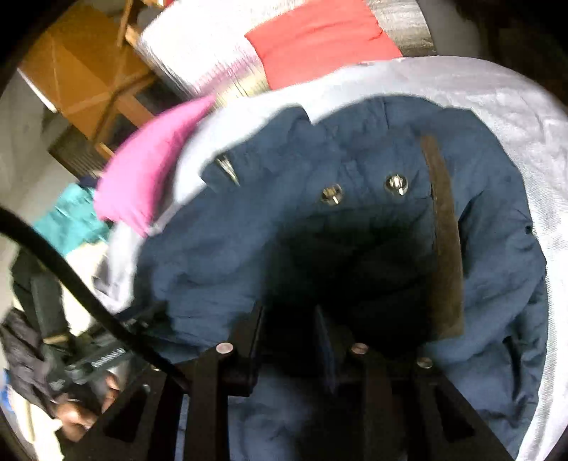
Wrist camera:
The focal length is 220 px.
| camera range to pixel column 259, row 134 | 244 millimetres. |
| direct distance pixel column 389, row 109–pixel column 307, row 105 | 244 millimetres. |
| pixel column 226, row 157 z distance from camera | 247 millimetres. |
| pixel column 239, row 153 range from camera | 244 millimetres. |
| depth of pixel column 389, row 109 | 150 millimetres. |
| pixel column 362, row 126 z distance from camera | 165 millimetres. |
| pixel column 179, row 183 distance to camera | 467 millimetres. |
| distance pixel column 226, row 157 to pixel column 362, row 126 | 164 millimetres. |
